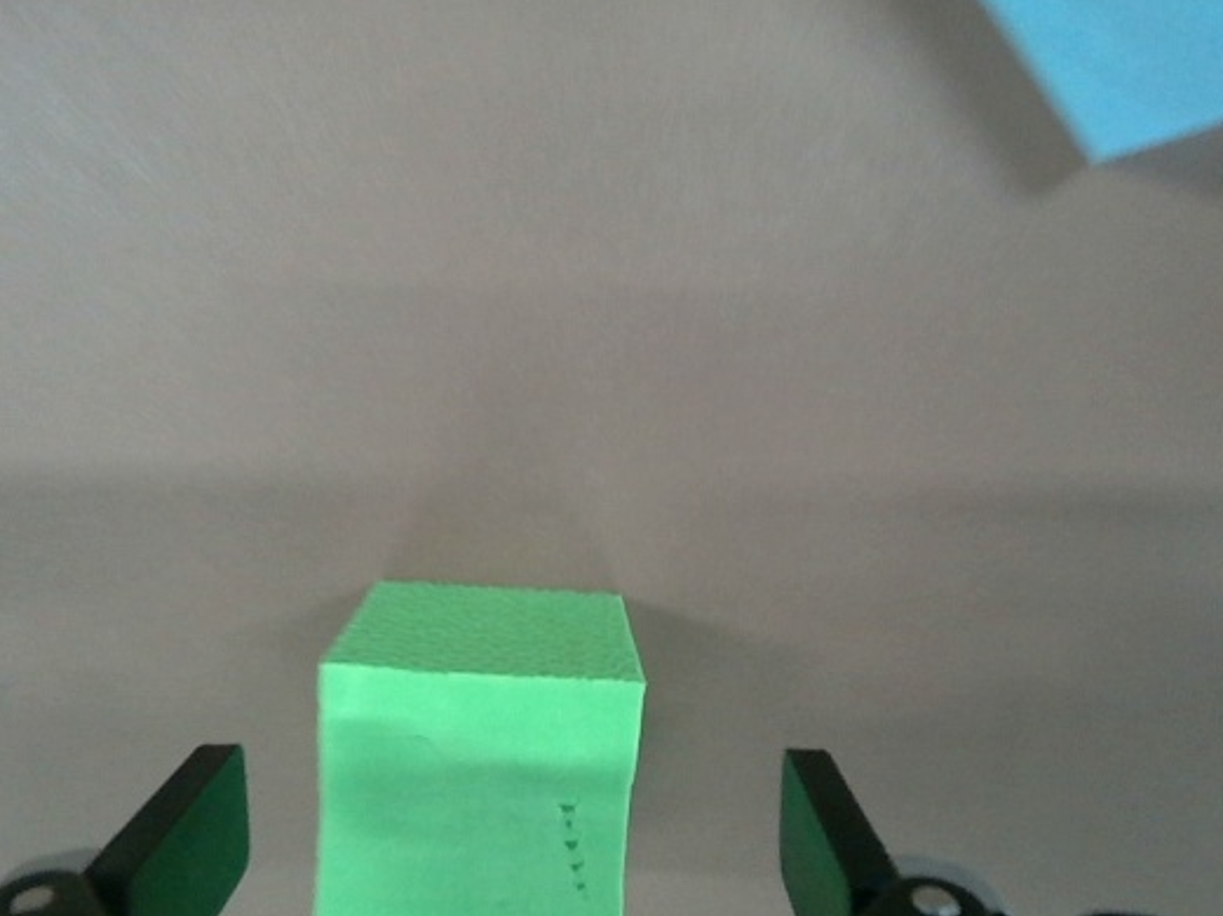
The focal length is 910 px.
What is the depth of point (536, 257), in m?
0.214
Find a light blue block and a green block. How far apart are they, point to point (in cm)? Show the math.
Light blue block: at (1156, 1), depth ≈ 16.8 cm
Green block: at (477, 705), depth ≈ 16.5 cm
Offset in the image plane ≈ 18.1 cm
Depth offset = 16.8 - 16.5 = 0.3 cm
Distance = √(offset in the image plane² + depth offset²) = √(18.1² + 0.3²) = 18.1 cm
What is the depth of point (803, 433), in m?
0.221
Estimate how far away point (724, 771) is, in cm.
23.3
